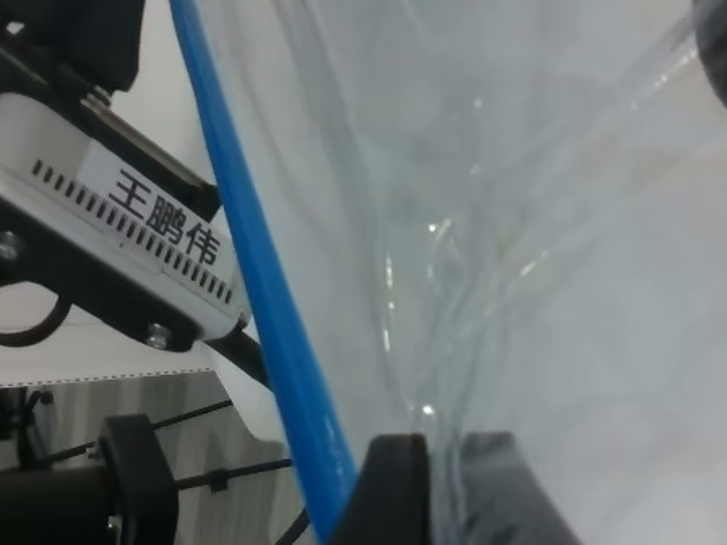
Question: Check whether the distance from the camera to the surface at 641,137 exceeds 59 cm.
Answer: No.

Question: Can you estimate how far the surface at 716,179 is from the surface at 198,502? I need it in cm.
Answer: ~339.1 cm.

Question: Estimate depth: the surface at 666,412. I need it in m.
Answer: ~0.267 m.

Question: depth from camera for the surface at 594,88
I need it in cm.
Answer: ~28.2 cm.

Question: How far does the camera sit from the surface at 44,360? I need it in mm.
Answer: ~1659 mm.

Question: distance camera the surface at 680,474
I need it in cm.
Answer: ~26.6 cm.

